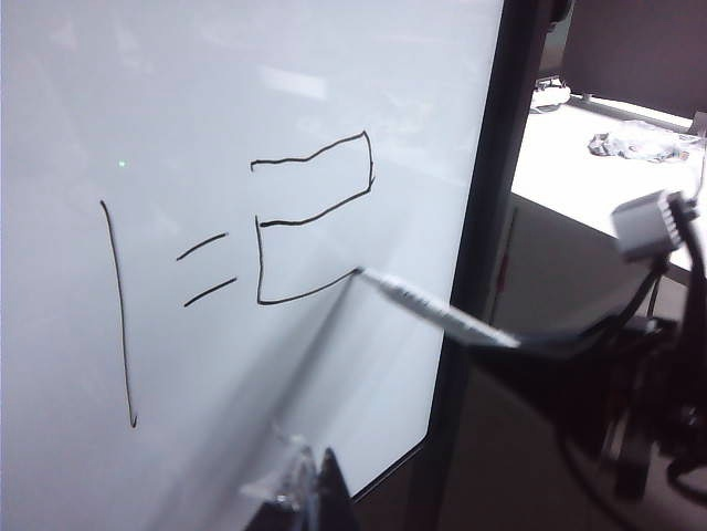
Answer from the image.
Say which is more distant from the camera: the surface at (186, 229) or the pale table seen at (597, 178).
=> The pale table seen at (597, 178)
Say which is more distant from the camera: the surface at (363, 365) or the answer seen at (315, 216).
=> The surface at (363, 365)
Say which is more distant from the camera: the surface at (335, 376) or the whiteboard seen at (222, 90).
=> The surface at (335, 376)
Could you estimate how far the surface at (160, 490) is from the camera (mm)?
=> 297 mm
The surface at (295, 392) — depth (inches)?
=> 13.7 in
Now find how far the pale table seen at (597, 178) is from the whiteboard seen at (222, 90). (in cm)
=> 92.5 cm
